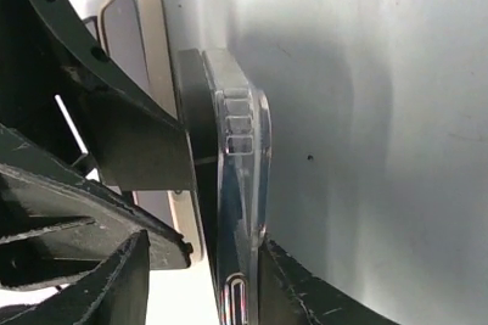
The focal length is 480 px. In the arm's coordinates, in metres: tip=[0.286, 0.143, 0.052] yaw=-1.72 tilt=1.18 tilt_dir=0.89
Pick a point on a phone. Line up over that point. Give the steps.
Phone: pixel (130, 21)
Going straight down, the gripper lands at: (300, 215)
Error right in the picture ≈ -0.124 m
Error up in the picture ≈ 0.058 m
Picture right, in the arm's axes = (cos(yaw), sin(yaw)) = (cos(-1.72), sin(-1.72)) = (-0.149, -0.989)
Picture up, in the arm's axes = (-sin(yaw), cos(yaw)) = (0.989, -0.149)
Move = error right × picture right + error up × picture up = -0.124 × (-0.149, -0.989) + 0.058 × (0.989, -0.149) = (0.076, 0.114) m
Target = tip + move = (0.286, 0.143) + (0.076, 0.114) = (0.362, 0.257) m
Distance to move = √(0.076² + 0.114²) = 0.137 m
Lined up before the move (within 0.02 m)? 0.137 ≥ 0.02, so no
